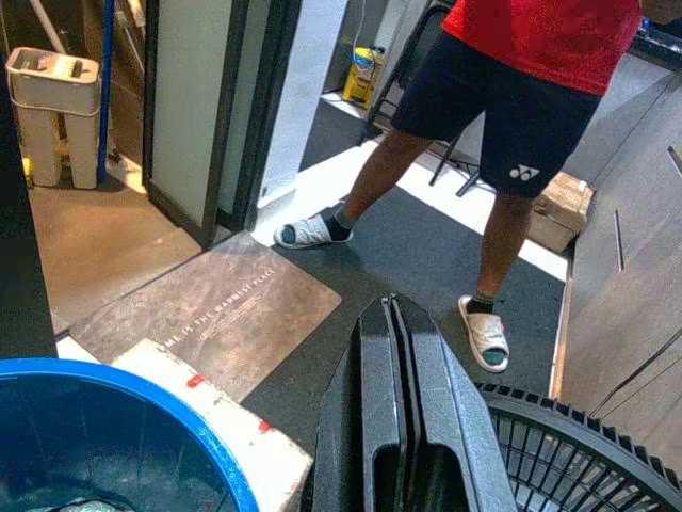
Give me the range from the camera to the point at (195, 105). I need it in millimetres.
~1017 mm
Camera-to-point at (277, 316) range, in millimetres?
~1071 mm
What's the length of the vector from the point at (277, 316) to the point at (478, 406), in millimetres?
~1022 mm
I need to know which is nearer the camera, the point at (161, 60) or the point at (478, 406).
the point at (478, 406)
Which lies at a shorter distance from the camera: the point at (280, 40) or the point at (144, 144)?
the point at (280, 40)
Need depth of the point at (33, 101) from the camera. I need it in millimetres.
~1062 mm
